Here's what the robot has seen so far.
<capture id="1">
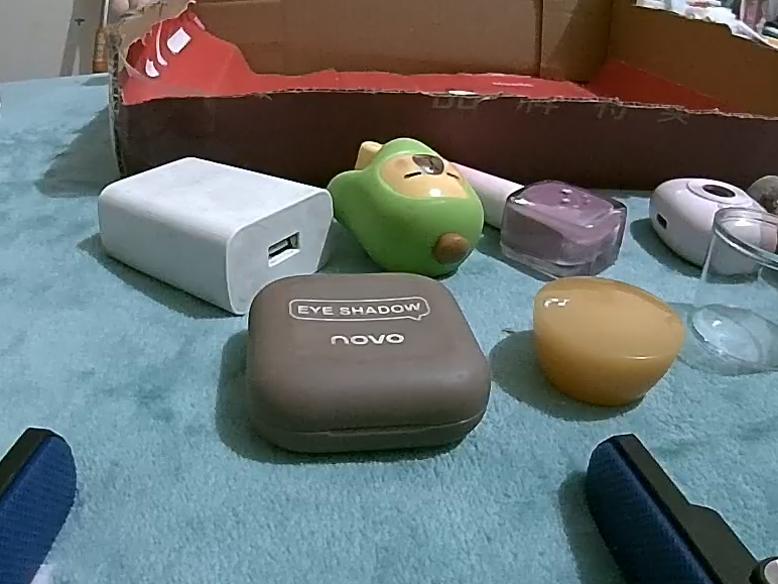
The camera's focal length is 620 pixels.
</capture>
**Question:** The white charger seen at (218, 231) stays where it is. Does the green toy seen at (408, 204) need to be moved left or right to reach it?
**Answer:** Left

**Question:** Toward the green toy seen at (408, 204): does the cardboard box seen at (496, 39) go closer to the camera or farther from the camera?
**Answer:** Closer

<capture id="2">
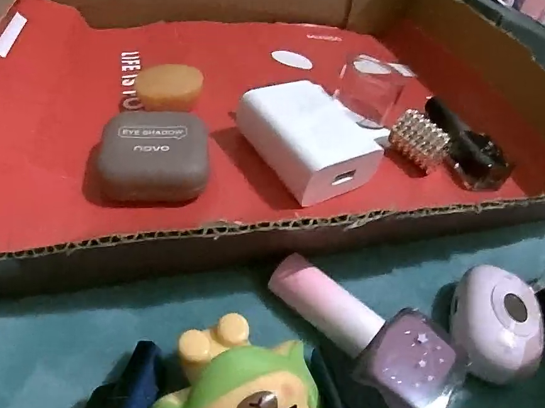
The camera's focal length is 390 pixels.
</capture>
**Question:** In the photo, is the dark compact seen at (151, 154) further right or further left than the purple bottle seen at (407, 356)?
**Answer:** Left

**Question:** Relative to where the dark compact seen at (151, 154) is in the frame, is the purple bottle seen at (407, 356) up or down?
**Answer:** Down

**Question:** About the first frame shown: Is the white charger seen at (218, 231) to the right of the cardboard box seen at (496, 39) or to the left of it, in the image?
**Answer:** Left

